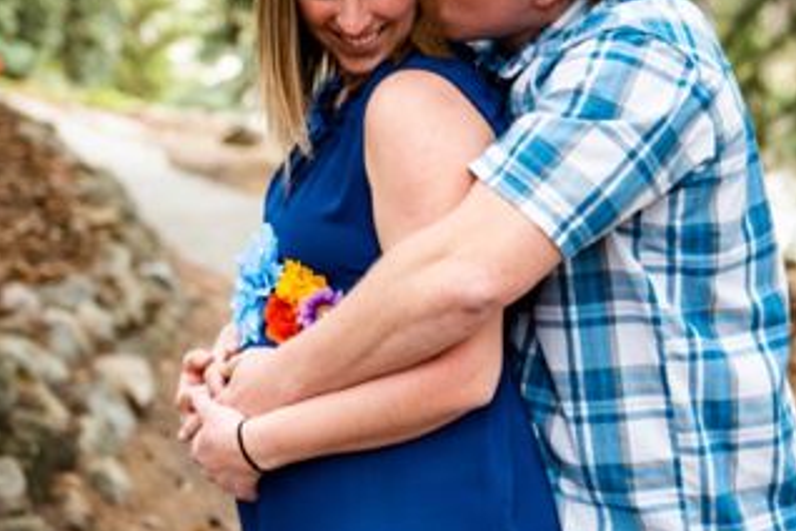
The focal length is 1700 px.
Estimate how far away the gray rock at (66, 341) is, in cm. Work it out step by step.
Edges: (42, 312), (89, 359)
Real size ≈ 34.7 cm
Apparent size = √((89 − 42)² + (359 − 312)²) = 66 px
Distance = focal length × real size ÷ apparent size = 1700 × 34.7 ÷ 66 = 893.8 cm
